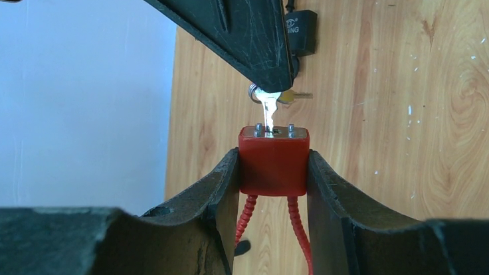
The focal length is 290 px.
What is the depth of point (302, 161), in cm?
13.2
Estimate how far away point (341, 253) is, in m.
0.069
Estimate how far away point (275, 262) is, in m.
0.387
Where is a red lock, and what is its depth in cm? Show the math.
Location: (274, 151)
Endpoints: (274, 127), (274, 196)
Span in the image = 196 − 127 = 69 px
Physical span ≈ 3.3 cm
Depth = focal length × physical span / span in the image = 290 × 3.3 / 69 = 13.9 cm
